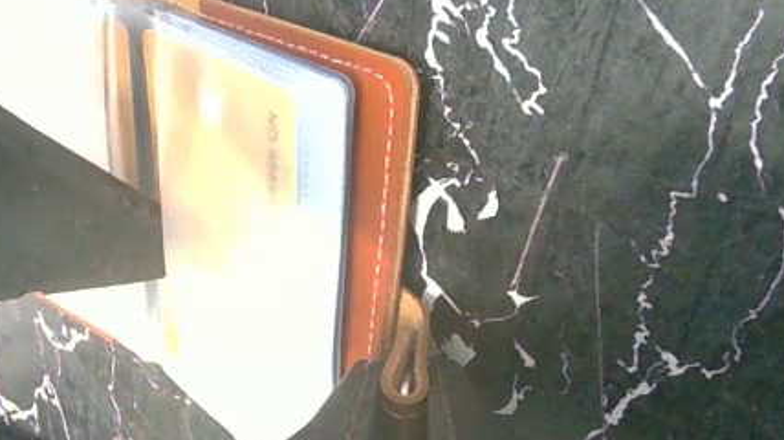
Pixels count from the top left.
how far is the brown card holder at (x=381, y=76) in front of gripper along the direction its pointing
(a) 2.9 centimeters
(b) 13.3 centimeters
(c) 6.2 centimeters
a
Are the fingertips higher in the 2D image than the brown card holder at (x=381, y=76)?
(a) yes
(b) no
b
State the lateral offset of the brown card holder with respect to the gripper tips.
right by 0.3 centimeters
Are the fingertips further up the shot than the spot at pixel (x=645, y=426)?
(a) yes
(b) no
a
